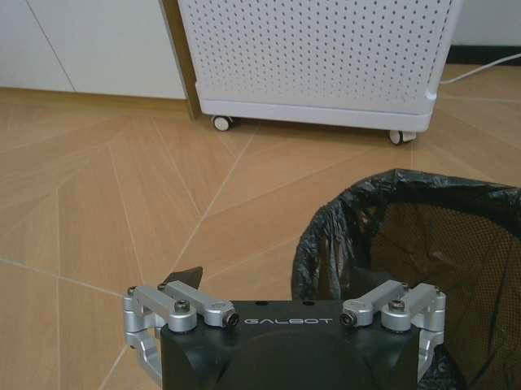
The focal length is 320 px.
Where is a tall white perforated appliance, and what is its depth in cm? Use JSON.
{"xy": [348, 62], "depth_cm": 65.2}
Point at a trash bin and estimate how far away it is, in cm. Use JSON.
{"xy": [409, 227], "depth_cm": 33.1}
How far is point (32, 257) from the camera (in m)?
0.634
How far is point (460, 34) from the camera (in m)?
0.995
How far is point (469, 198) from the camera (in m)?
0.287
